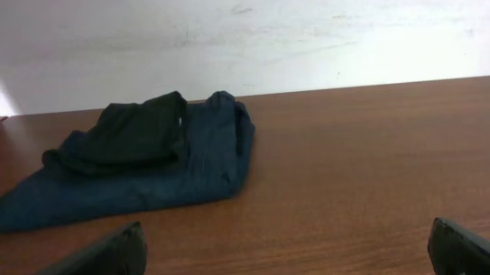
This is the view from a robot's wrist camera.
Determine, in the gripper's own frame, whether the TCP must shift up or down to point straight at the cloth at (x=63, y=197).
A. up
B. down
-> B
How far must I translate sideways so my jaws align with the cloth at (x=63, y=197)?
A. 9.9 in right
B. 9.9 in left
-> B
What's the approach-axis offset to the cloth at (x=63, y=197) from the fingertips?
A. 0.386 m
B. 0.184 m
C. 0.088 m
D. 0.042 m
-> B
